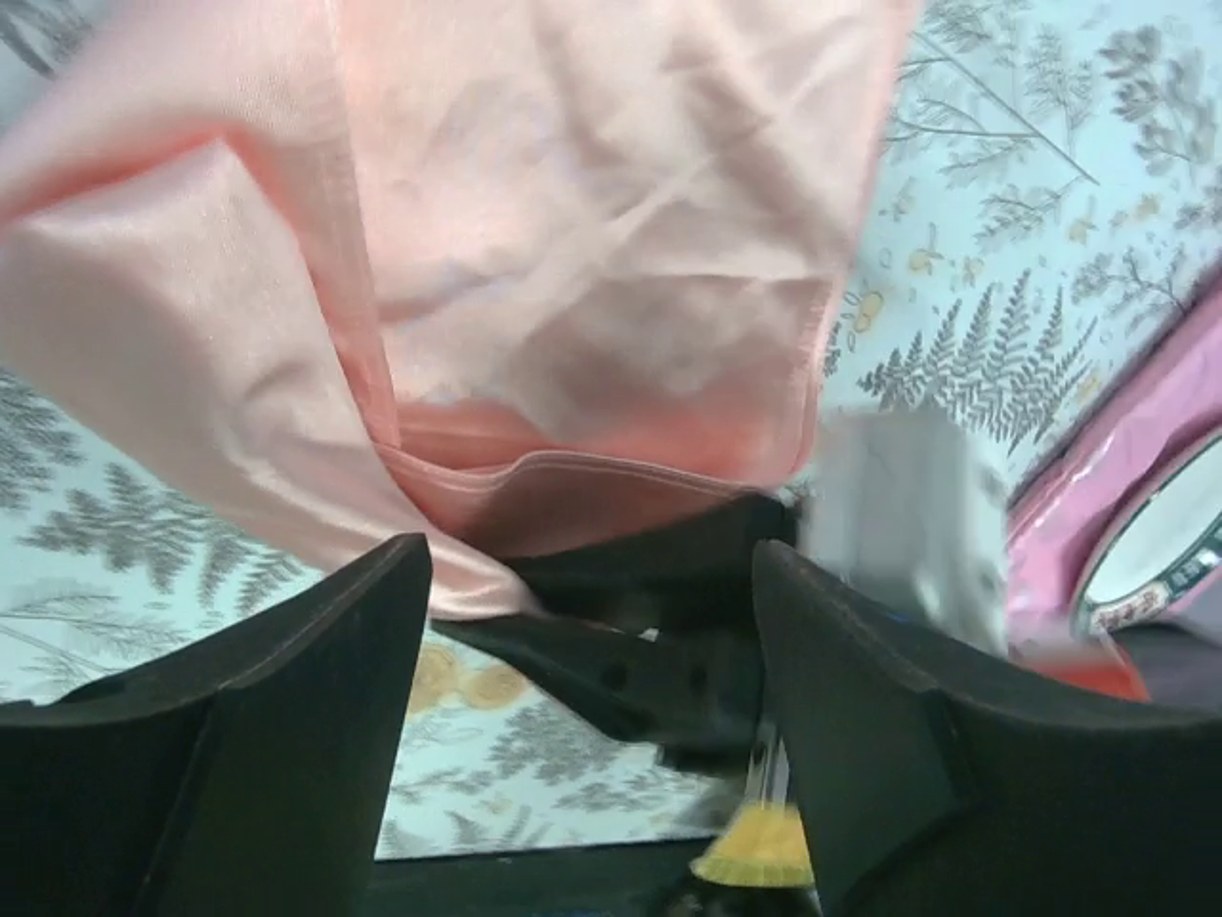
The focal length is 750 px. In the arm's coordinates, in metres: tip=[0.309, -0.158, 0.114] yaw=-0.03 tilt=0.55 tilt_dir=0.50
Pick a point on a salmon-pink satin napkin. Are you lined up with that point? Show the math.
Salmon-pink satin napkin: at (478, 276)
Going straight down, the gripper lands at: (439, 359)
Offset right in the picture ≈ 0.013 m
Offset up in the picture ≈ 0.023 m
Picture right, in the arm's axes = (cos(yaw), sin(yaw)) = (cos(-0.03), sin(-0.03)) = (1.000, -0.030)
Picture up, in the arm's axes = (-sin(yaw), cos(yaw)) = (0.030, 1.000)
Move = offset right × picture right + offset up × picture up = 0.013 × (1.000, -0.030) + 0.023 × (0.030, 1.000) = (0.014, 0.023) m
Target = tip + move = (0.309, -0.158) + (0.014, 0.023) = (0.323, -0.135) m
Distance to move = √(0.014² + 0.023²) = 0.027 m
Lined up (within 0.02 m)? 0.027 ≥ 0.02, so no
